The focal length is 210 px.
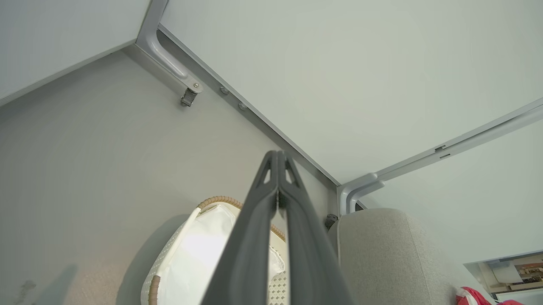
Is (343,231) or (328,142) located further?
(328,142)

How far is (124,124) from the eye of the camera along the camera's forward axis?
49.5 centimetres

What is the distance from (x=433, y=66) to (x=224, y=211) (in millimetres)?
664

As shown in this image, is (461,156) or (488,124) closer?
(488,124)

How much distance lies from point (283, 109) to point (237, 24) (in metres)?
0.304

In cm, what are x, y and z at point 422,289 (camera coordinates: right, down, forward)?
(34.6, 33.3, 45.7)

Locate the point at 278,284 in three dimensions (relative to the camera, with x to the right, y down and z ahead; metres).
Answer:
(0.015, 0.314, 0.461)

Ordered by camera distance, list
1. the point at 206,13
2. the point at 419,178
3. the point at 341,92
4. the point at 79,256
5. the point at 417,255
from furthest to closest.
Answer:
the point at 419,178 → the point at 341,92 → the point at 206,13 → the point at 417,255 → the point at 79,256

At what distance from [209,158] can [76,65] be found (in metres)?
0.365

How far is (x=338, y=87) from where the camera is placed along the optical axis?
2.137 feet

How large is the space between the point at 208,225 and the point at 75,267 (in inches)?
9.08

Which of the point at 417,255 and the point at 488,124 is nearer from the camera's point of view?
the point at 417,255

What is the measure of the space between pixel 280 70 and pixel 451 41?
1.492 ft

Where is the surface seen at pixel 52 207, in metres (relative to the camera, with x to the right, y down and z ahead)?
(-0.387, 0.110, 0.343)

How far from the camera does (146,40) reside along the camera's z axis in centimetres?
52.6

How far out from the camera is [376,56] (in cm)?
57.3

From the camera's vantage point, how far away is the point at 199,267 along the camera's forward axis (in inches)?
16.05

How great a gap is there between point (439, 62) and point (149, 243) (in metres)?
0.837

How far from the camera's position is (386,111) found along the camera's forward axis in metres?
0.676

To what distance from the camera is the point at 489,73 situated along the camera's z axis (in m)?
0.537

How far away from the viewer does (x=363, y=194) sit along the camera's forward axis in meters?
0.945

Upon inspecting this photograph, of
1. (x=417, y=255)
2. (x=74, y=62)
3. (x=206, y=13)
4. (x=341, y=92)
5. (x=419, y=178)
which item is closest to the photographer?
(x=74, y=62)

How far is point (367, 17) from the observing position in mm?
516
